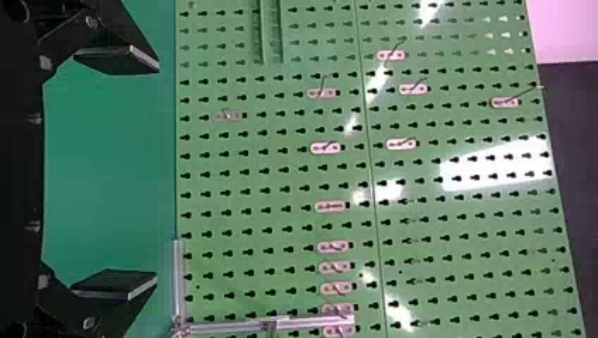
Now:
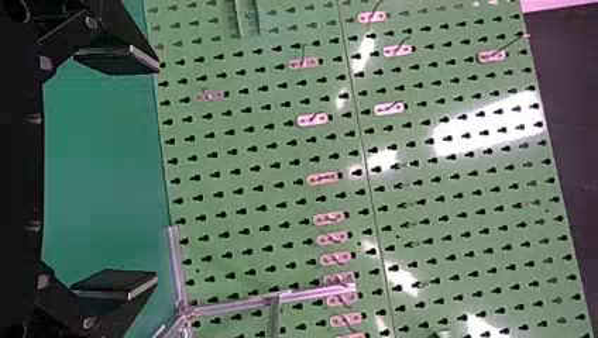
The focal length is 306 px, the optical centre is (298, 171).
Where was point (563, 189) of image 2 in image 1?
[570, 240]
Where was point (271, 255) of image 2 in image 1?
[272, 278]
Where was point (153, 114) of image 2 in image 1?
[171, 128]
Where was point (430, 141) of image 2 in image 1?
[439, 179]
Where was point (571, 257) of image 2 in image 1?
[577, 310]
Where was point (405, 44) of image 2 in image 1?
[421, 83]
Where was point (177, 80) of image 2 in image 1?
[198, 98]
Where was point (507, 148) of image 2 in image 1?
[515, 193]
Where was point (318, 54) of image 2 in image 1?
[336, 85]
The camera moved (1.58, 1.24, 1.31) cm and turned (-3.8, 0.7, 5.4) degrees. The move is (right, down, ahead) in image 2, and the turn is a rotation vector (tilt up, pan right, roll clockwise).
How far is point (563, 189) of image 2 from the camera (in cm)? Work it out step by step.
In image 1: (570, 240)
Lens distortion: small
Without the rotation = (570, 240) rotated by (3.8, -0.7, -5.4) degrees = (565, 193)
Parallax in y = 193 - 189 = 4 px, too small to triangulate
Estimated depth ≈ 86.3 cm
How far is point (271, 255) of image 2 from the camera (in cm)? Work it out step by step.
In image 1: (272, 278)
Lens distortion: small
Without the rotation = (272, 278) rotated by (3.8, -0.7, -5.4) degrees = (278, 258)
Parallax in x = 278 - 271 = 7 px, too small to triangulate
Estimated depth ≈ 74.4 cm
